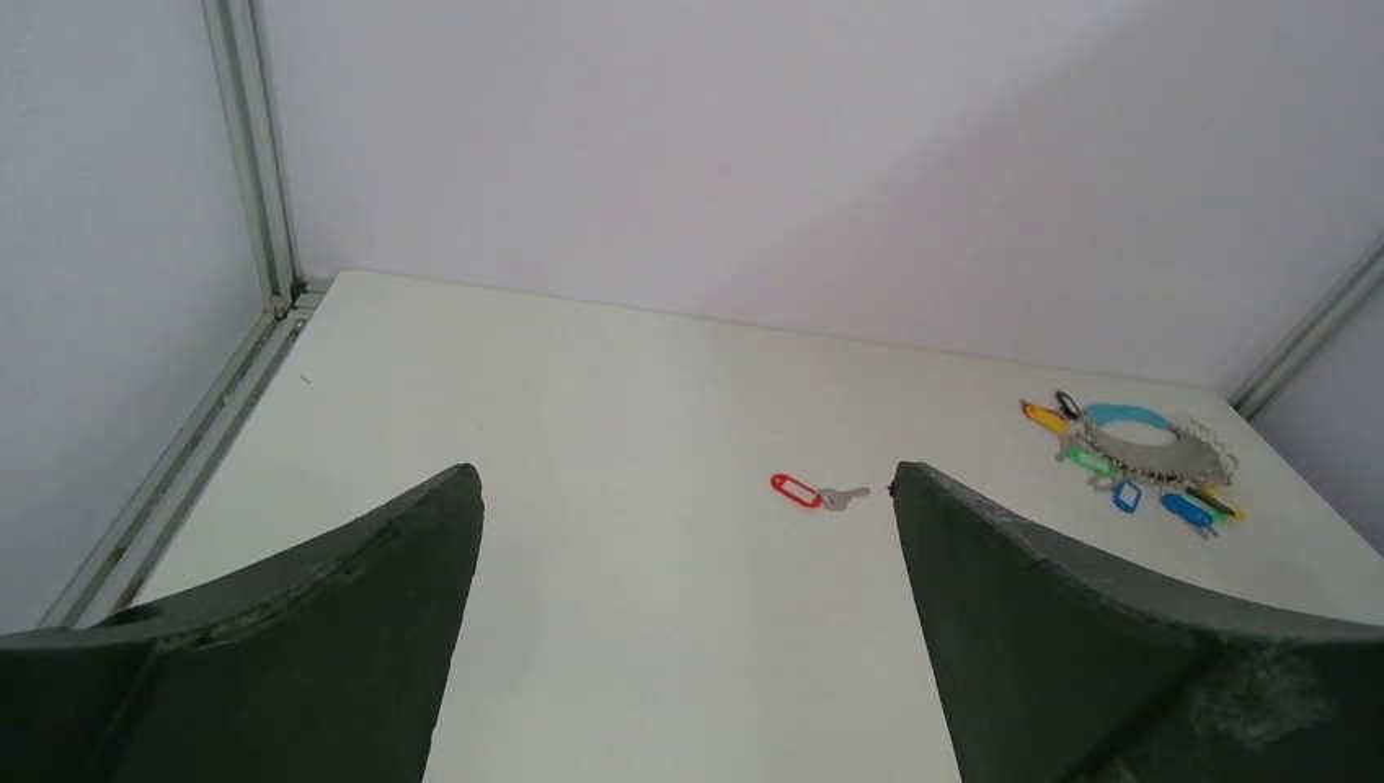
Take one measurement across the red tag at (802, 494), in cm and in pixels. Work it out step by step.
Real size: about 4.9 cm
Endpoints: (772, 477), (821, 505)
Apparent size = sqrt((821 - 772)^2 + (505 - 477)^2) = 56 px
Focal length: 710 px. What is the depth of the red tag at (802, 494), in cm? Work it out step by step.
Depth = focal length * real size / apparent size = 710 * 4.9 / 56 = 62.1 cm
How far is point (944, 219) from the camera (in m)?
0.732
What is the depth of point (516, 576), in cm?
49.3
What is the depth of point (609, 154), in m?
0.662
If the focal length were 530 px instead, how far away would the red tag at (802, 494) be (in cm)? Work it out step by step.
Depth = focal length * real size / apparent size = 530 * 4.9 / 56 = 46.4 cm
